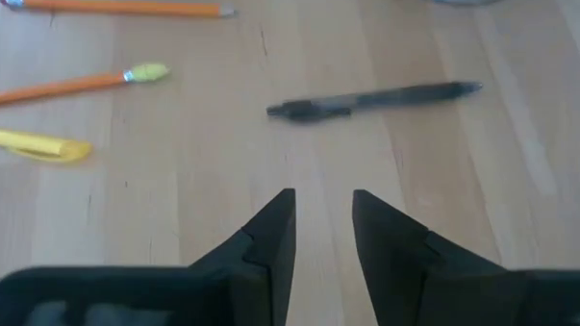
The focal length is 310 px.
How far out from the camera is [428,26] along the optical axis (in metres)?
0.215

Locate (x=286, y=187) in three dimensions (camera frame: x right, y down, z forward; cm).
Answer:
(-0.2, 1.4, 18.9)

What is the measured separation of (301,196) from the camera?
0.613 ft

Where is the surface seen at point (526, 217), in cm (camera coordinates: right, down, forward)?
(13.6, 3.1, 17.5)

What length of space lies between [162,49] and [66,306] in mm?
223

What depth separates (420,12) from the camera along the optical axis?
0.717ft

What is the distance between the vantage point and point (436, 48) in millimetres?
209

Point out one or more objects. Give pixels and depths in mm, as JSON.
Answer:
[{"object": "black pen", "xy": [373, 99], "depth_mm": 197}]

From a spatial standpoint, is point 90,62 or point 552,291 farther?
point 90,62

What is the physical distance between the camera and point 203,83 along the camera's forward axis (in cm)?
21.4

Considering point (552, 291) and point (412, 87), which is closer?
point (552, 291)

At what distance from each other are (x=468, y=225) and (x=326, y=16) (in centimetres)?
16.7

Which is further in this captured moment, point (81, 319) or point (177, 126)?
point (177, 126)

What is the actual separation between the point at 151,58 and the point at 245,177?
11.5cm

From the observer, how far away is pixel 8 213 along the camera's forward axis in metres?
0.195

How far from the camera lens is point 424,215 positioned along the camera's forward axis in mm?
179

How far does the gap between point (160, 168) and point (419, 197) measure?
16.0 cm

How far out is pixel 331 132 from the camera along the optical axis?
19.7 cm
